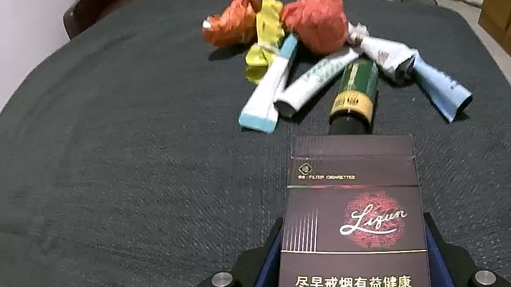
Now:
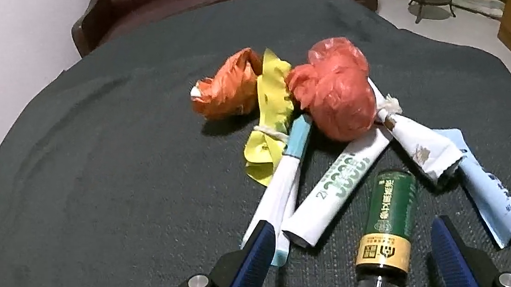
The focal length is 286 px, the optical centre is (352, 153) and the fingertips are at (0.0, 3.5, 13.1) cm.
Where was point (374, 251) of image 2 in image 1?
[343, 101]
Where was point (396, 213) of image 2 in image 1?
[360, 80]
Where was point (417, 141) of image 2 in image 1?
[379, 48]
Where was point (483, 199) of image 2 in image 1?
[433, 87]
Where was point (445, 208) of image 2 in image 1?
[402, 95]
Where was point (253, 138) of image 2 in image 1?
[252, 51]
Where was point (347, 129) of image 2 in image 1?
[326, 40]
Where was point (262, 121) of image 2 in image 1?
[260, 41]
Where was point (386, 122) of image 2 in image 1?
[356, 41]
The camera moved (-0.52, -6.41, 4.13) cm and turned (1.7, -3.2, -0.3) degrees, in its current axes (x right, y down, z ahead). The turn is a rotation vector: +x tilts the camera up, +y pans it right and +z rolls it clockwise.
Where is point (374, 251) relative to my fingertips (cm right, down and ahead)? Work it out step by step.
In image 1: (343, 101)
Lens distortion: small
Without the rotation = (343, 101) rotated by (-1.7, 3.2, 0.3) degrees = (359, 110)
Parallax in y = 110 - 251 = -141 px
Pixels from centre = 110 - 153 = -43 px
Depth = (focal length * move down - pixels from centre * move ahead) / parallax = (286 * (-6.41) - (-43) * 4.13) / (-141) = (-1833.26 - (-177.59)) / (-141) = -1655.67 / (-141) = 11.7 cm
Right of the camera ~ 1.0 cm
Down from the camera ~ 4.2 cm
From the fingertips = (right, down, depth) - fingertips = (1.0, 4.2, 11.7) - (0.0, 3.5, 13.1) = (1.0, 0.7, -1.4) cm
Between the fingers? yes
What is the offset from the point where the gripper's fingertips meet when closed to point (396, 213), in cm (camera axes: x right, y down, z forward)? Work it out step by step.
In image 1: (360, 80)
Lens distortion: small
Without the rotation = (360, 80) rotated by (-1.7, 3.2, 0.3) degrees = (376, 89)
Parallax in y = 89 - 213 = -124 px
Pixels from centre = 89 - 153 = -64 px
Depth = (focal length * move down - pixels from centre * move ahead) / parallax = (286 * (-6.41) - (-64) * 4.13) / (-124) = (-1833.26 - (-264.32)) / (-124) = -1568.94 / (-124) = 12.7 cm
Right of the camera = (x - centre x) * depth / focal length = (396 - 352) * 12.7 / 286 = 2.0 cm
Down from the camera = (y - centre y) * depth / focal length = (213 - 153) * 12.7 / 286 = 2.7 cm
From the fingertips = (right, down, depth) - fingertips = (2.0, 2.7, 12.7) - (0.0, 3.5, 13.1) = (2.0, -0.8, -0.4) cm
Between the fingers? maybe
